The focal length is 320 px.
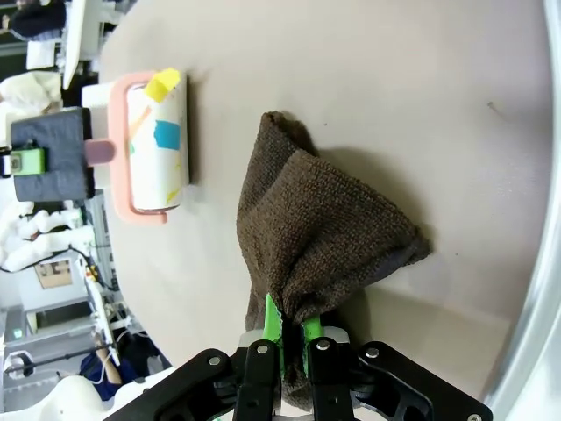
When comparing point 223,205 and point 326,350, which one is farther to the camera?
point 223,205

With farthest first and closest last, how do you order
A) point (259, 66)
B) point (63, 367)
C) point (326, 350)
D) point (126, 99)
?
1. point (63, 367)
2. point (126, 99)
3. point (259, 66)
4. point (326, 350)

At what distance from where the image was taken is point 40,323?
4612 millimetres

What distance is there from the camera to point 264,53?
194mm

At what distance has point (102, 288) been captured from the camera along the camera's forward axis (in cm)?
186.4

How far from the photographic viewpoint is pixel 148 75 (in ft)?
0.805

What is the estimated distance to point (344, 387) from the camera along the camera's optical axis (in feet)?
0.254

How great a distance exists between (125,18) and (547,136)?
0.576 meters

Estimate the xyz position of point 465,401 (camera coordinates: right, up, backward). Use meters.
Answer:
(0.049, -0.049, -0.065)

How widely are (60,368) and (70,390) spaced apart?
4121mm

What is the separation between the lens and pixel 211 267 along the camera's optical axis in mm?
296

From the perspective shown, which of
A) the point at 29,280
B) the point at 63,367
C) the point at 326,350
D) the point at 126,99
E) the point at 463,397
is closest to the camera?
the point at 463,397

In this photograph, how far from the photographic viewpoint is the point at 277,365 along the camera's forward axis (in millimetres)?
91

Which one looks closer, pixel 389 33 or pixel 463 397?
pixel 463 397

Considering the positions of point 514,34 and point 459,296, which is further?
point 459,296

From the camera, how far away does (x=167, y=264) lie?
39.4cm

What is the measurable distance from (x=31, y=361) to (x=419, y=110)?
2450 millimetres

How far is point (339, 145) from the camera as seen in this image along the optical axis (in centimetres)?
16.4

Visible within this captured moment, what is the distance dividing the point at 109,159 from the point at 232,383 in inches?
9.36

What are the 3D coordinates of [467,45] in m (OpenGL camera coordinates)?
(0.077, 0.070, -0.102)

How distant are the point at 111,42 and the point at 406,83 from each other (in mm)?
600

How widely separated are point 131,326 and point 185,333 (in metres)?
1.905

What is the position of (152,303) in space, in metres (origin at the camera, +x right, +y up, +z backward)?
(-0.216, -0.147, -0.495)
